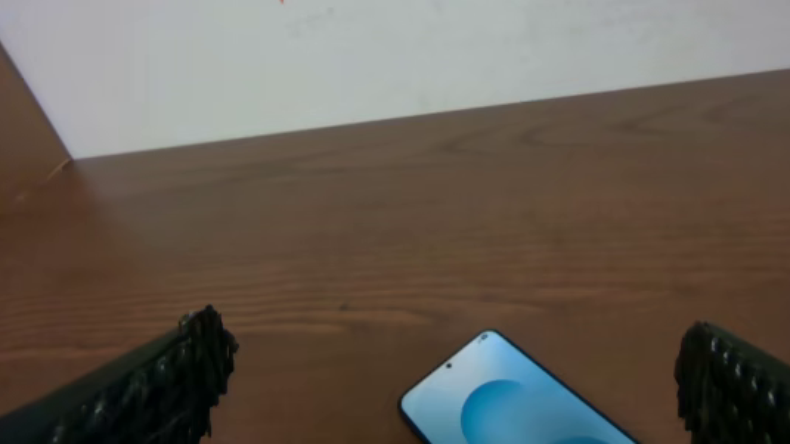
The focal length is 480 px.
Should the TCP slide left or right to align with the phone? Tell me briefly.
Easy: right.

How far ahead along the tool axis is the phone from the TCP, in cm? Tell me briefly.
About 10.7 cm.

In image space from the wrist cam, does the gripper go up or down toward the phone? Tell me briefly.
I'd say down.

